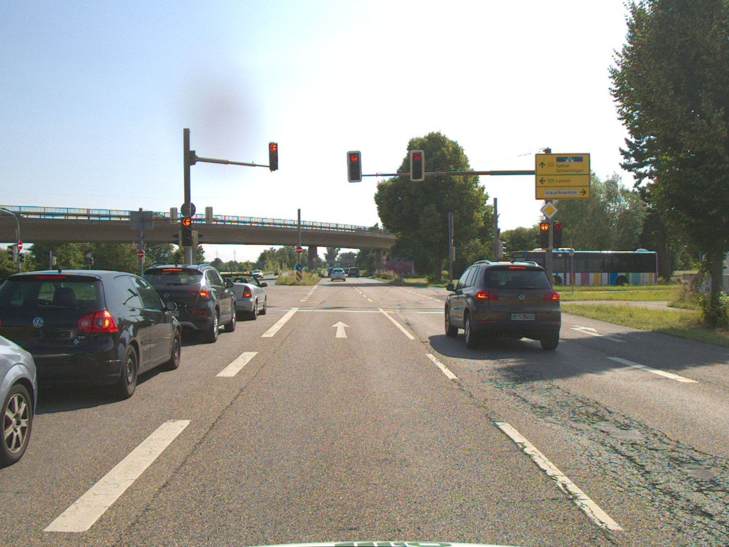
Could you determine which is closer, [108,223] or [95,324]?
[95,324]

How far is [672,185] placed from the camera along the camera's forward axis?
2087 cm

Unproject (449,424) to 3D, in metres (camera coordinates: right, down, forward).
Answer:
(0.82, 1.40, 7.17)

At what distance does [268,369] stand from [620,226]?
63.2m

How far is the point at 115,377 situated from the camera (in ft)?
27.1

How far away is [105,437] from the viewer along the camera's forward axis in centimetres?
658

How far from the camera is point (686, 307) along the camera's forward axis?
22.0 metres

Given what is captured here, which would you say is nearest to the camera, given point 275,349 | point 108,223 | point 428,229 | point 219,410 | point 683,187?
point 219,410

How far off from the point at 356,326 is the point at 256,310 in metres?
3.89

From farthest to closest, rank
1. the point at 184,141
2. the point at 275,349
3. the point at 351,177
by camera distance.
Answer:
the point at 351,177 → the point at 184,141 → the point at 275,349

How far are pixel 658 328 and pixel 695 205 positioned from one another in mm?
3507

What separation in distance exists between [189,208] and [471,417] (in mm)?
23415

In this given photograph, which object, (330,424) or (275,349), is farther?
(275,349)

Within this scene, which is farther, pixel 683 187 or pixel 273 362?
pixel 683 187

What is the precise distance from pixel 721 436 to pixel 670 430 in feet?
1.40

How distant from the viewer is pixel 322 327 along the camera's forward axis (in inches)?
750

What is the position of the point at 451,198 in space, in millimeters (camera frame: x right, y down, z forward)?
(8623, -7116, 73422)

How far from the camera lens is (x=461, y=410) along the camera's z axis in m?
8.01

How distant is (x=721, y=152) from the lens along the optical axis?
19276 mm

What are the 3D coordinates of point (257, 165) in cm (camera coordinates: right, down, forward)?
(-465, -448, 3193)

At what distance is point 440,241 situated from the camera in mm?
76796

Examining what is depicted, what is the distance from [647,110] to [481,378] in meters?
12.4

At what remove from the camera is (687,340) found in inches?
657
